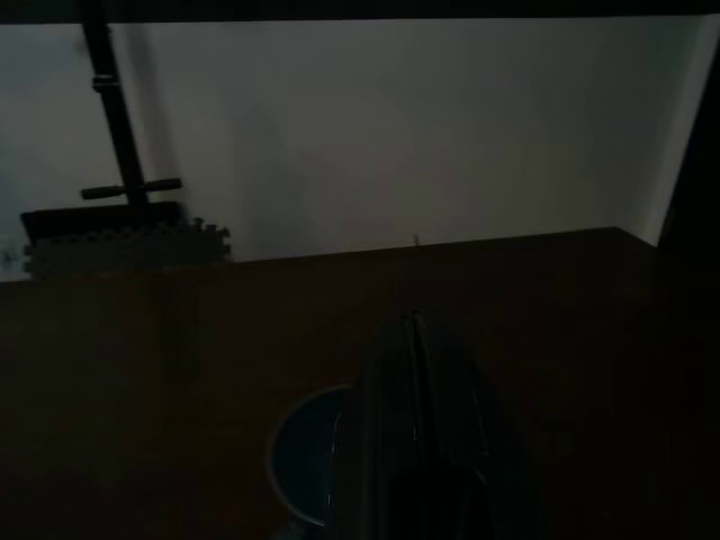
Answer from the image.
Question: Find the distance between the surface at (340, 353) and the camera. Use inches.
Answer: Around 16.5 in.

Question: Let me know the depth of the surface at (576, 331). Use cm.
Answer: Around 44.9 cm.

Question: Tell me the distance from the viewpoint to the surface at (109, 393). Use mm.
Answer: Around 378 mm.

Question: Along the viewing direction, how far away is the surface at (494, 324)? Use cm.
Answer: Around 46.0 cm.

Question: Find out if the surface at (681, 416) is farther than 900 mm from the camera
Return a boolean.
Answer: False

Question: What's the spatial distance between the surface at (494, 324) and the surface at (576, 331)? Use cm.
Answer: Around 7.7 cm.

